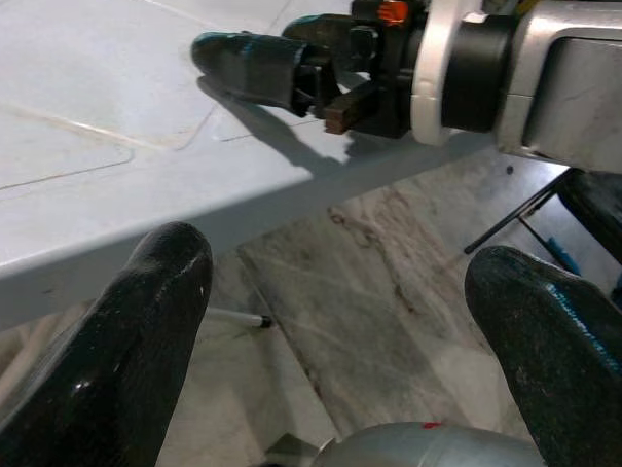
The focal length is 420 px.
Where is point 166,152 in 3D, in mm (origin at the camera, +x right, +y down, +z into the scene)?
(-63, -35, 180)

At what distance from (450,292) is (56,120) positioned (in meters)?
1.13

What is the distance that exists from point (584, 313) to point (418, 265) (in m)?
1.13

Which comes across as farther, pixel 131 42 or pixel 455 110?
pixel 131 42

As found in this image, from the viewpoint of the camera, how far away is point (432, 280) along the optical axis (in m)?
1.16

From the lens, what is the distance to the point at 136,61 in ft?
0.68

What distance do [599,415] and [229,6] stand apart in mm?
284

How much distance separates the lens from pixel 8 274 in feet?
0.43

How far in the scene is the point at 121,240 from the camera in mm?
152

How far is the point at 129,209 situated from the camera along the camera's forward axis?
0.520ft

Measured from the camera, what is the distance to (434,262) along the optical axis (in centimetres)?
119.9

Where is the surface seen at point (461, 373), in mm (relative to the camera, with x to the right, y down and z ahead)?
(376, 352, 1040)

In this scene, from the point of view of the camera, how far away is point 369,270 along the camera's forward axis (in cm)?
109.6

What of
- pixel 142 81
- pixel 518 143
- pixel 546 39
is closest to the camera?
pixel 546 39

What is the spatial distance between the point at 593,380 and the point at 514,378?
0.02 m

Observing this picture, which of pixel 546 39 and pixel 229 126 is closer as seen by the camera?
pixel 546 39

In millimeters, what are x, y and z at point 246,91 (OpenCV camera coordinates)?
(-31, -67, 197)

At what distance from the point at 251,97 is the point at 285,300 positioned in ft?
2.62

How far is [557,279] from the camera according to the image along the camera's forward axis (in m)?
0.07

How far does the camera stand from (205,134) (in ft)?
0.64

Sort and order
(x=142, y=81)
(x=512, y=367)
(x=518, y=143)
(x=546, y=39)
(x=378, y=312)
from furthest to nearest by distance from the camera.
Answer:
(x=378, y=312) > (x=142, y=81) > (x=518, y=143) > (x=546, y=39) > (x=512, y=367)

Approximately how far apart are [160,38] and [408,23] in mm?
136

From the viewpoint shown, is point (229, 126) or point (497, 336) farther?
point (229, 126)
